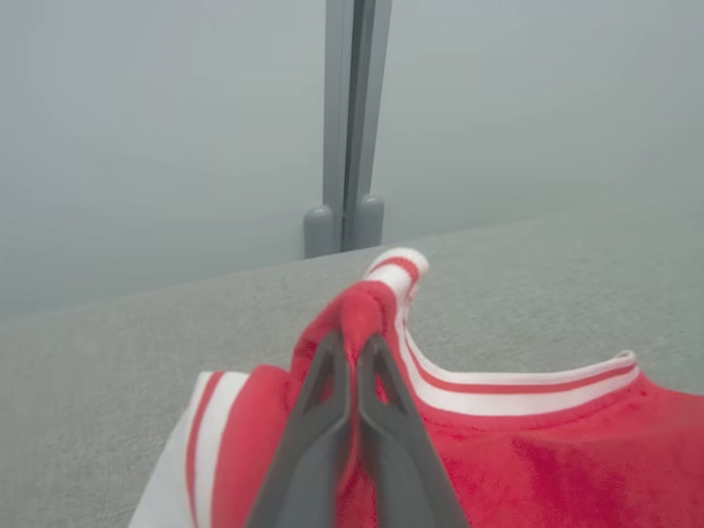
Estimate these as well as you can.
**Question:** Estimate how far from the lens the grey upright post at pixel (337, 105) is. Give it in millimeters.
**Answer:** 511

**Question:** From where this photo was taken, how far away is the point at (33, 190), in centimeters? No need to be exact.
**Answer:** 44

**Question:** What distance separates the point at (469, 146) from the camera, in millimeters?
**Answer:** 610

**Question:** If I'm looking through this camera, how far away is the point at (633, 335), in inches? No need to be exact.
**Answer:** 10

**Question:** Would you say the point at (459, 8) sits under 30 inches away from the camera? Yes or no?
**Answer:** Yes

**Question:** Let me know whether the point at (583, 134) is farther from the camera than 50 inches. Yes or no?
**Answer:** No

